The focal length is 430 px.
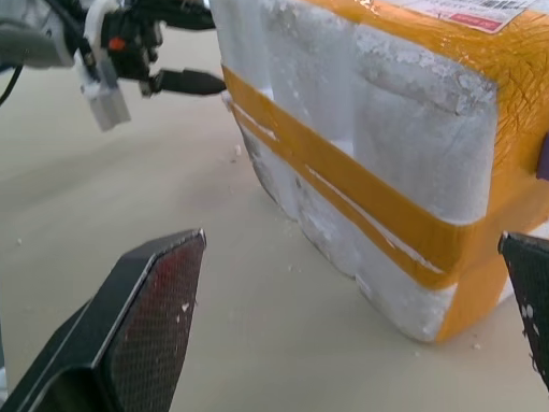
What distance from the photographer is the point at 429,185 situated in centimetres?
16.9

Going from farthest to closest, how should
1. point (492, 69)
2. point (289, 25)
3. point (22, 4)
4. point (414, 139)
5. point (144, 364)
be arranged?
point (22, 4), point (289, 25), point (414, 139), point (492, 69), point (144, 364)

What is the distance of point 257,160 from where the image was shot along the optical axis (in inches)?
14.76

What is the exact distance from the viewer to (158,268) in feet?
0.250

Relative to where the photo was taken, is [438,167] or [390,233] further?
[390,233]

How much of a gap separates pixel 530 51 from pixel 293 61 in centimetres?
12.0

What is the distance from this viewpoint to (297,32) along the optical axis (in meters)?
0.206

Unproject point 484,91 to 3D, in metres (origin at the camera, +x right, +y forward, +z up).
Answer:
(0.064, 0.128, 0.035)

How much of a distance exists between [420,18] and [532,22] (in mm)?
37

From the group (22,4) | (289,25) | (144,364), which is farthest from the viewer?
(22,4)

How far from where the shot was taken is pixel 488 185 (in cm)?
15.7

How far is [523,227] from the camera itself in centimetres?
20.9

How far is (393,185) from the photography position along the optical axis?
0.193 m

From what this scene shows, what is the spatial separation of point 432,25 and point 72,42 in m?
0.342

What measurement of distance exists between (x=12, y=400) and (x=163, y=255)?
3.3 centimetres

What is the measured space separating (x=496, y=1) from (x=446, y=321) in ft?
0.559

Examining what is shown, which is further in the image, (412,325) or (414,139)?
(412,325)

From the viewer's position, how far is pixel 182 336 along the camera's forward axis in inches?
3.32

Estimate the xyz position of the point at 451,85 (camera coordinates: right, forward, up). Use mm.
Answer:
(56, 133, 38)

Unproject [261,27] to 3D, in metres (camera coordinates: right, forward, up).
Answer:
(-0.007, 0.238, 0.099)

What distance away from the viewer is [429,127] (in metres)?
0.151

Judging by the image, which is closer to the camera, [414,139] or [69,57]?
[414,139]
